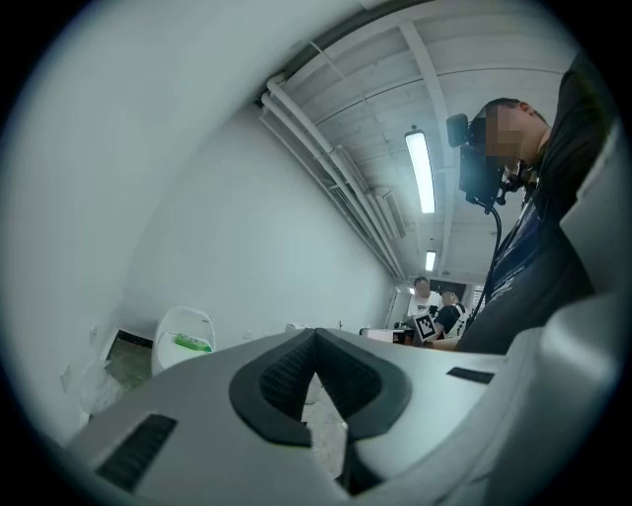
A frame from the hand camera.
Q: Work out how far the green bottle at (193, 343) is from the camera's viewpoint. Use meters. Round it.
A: about 0.86 m
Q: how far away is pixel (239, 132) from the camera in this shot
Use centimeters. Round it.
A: about 167 cm
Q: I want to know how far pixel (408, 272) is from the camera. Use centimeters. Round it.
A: about 563 cm
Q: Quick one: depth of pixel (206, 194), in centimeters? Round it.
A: about 148 cm
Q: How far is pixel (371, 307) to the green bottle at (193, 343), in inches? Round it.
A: about 188 in
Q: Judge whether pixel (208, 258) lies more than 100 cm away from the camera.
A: yes
